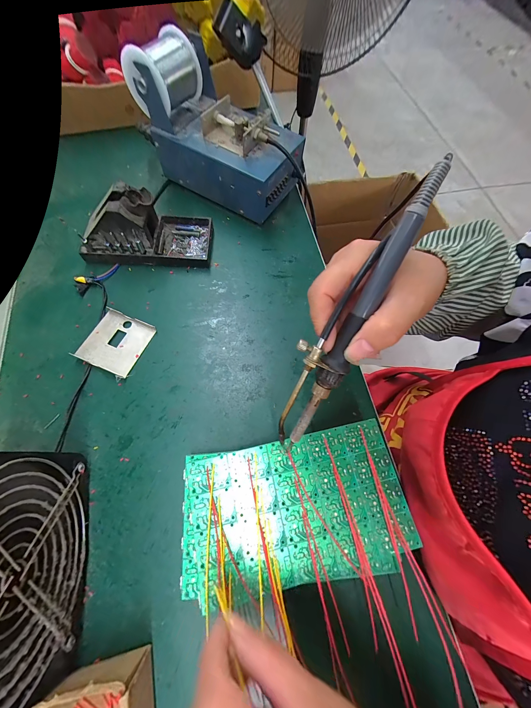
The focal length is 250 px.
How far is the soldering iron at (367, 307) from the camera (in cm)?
17.0
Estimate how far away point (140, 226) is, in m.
0.288
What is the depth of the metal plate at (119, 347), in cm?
29.7
